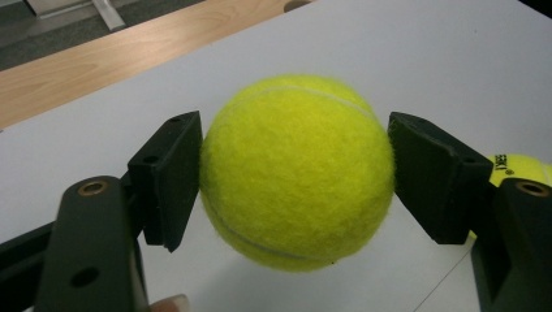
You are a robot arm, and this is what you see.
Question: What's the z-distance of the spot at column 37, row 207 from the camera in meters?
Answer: 0.204 m.

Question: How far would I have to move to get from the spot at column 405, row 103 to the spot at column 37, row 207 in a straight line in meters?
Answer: 0.324 m.

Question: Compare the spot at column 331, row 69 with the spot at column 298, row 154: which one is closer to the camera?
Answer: The spot at column 298, row 154.

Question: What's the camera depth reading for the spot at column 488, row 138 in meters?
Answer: 0.266 m.

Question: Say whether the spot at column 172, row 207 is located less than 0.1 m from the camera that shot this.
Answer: Yes.

